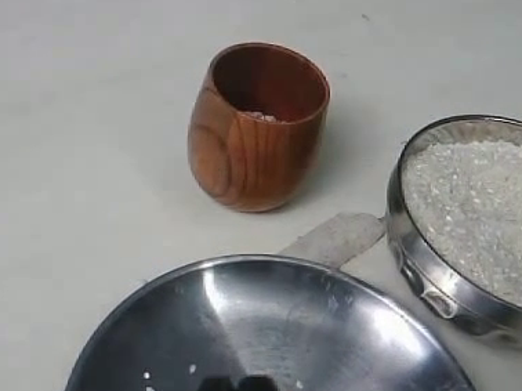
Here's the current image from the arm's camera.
The image puts the wooden cup at a depth of 356 millimetres.
The wooden cup has a width of 68 millimetres.
